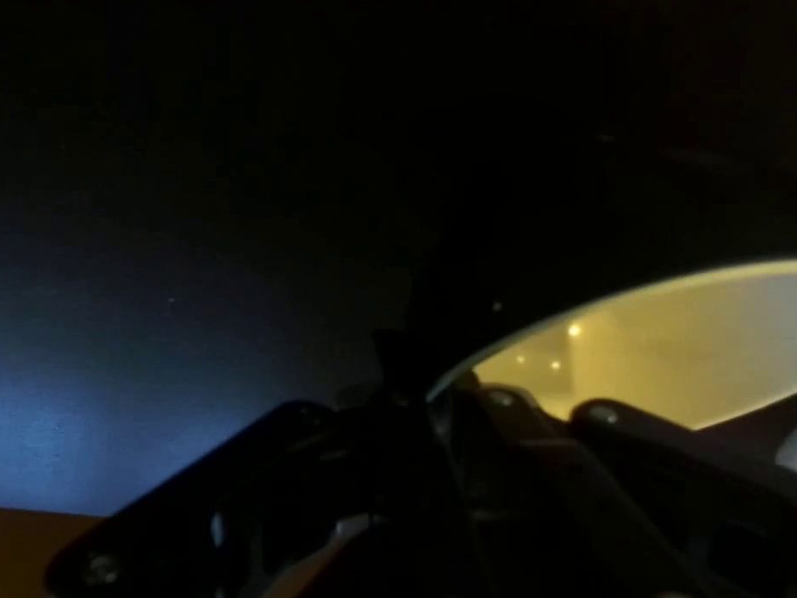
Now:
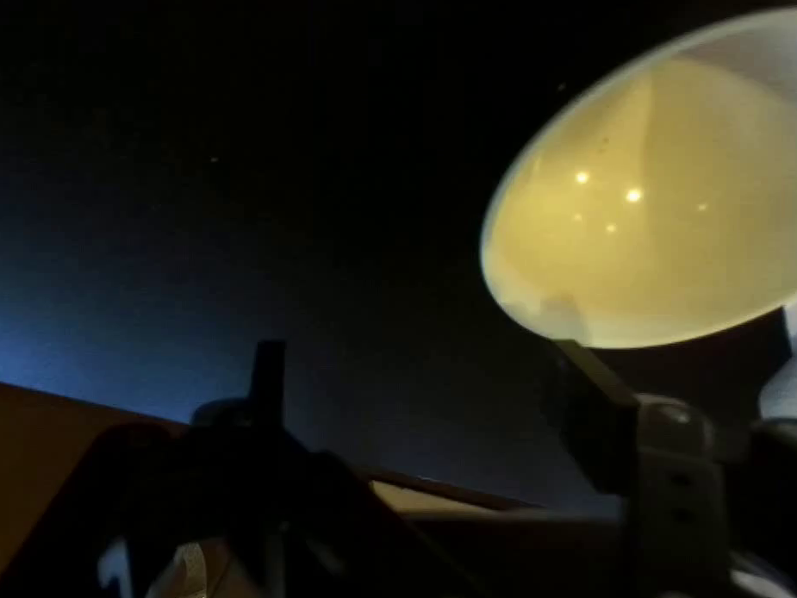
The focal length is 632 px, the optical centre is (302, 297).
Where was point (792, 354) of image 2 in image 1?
out of view
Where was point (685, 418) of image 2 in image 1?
on the gripper
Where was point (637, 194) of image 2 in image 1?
moved
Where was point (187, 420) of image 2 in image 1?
hidden
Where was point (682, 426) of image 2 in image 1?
on the gripper
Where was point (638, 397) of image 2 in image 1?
on the gripper
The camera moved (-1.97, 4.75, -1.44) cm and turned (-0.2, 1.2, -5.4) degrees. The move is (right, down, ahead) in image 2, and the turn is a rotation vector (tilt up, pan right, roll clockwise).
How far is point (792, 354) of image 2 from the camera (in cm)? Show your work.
Match in image 1: out of view, so can't triangulate
Depth by eye ~ 31.3 cm
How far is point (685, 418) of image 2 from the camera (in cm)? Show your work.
Match in image 1: it moves with the camera, so can't triangulate
Depth by eye ~ 11.9 cm
